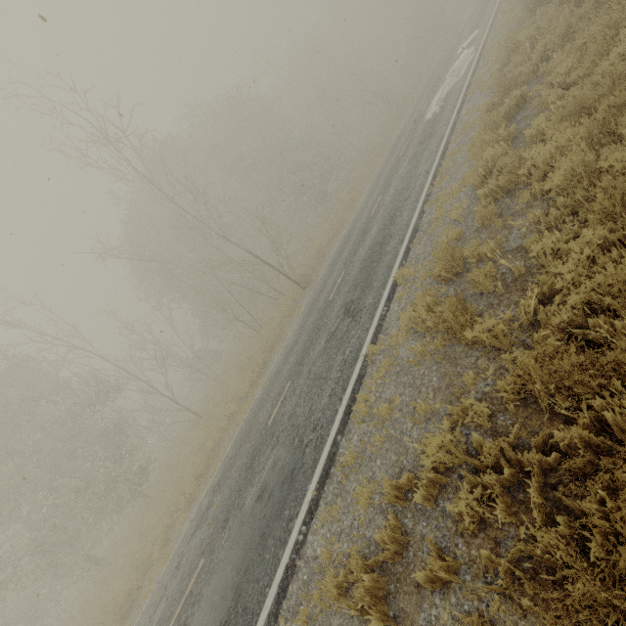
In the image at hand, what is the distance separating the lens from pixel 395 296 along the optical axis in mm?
7652

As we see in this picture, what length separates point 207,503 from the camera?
33.3 ft

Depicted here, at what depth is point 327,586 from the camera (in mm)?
4301

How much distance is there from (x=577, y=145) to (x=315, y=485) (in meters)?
7.37

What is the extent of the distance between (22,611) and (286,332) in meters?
24.0

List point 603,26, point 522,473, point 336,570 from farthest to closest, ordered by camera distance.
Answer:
1. point 603,26
2. point 336,570
3. point 522,473

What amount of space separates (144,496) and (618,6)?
30145 millimetres

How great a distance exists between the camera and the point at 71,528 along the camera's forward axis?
63.3 feet

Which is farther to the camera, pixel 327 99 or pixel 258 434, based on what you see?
pixel 327 99

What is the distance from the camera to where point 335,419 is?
6.66m

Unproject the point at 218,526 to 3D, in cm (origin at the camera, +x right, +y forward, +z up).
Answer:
(-246, 817, -558)

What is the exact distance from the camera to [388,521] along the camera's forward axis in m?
3.93

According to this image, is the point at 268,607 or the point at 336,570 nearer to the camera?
the point at 336,570

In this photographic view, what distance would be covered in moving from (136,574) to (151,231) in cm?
2432

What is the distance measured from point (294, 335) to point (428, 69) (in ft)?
106

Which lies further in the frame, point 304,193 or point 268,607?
point 304,193

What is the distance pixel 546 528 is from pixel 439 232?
22.2 feet

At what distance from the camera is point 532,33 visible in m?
10.1

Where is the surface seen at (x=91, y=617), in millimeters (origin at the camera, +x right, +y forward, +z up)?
(-9677, 13672, -13309)

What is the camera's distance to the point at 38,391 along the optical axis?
2130cm

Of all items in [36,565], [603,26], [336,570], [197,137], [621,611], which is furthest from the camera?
[197,137]

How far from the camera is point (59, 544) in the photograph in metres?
17.3

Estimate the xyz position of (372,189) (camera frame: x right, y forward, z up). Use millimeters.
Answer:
(3421, 18094, 7153)
